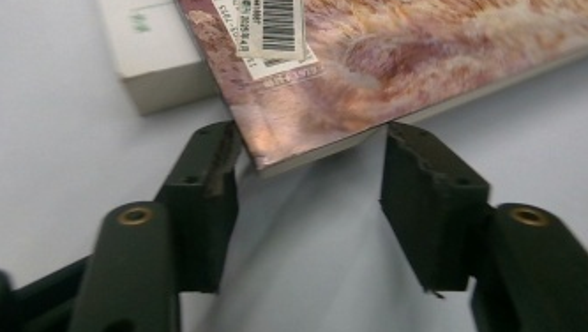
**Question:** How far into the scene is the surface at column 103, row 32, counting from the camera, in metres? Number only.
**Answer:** 0.13

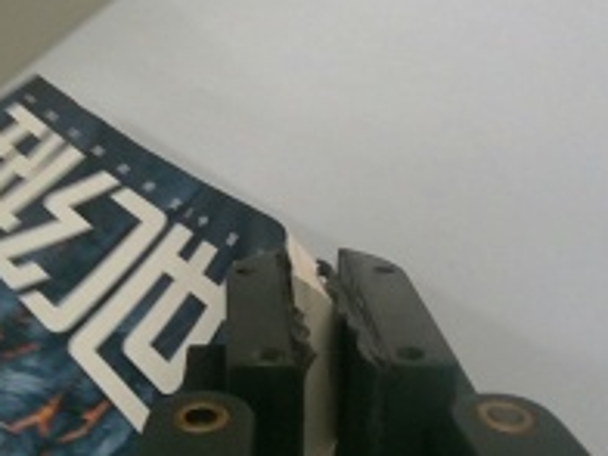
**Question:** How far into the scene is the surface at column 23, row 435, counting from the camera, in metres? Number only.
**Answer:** 0.15

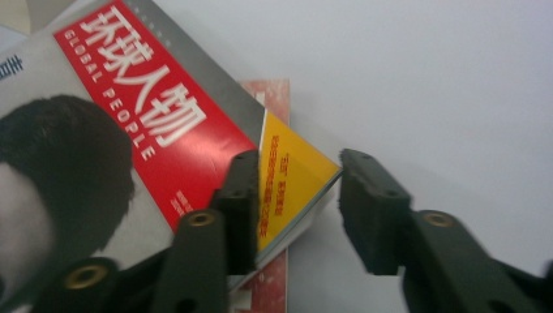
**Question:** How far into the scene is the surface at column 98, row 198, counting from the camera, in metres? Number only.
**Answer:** 0.13

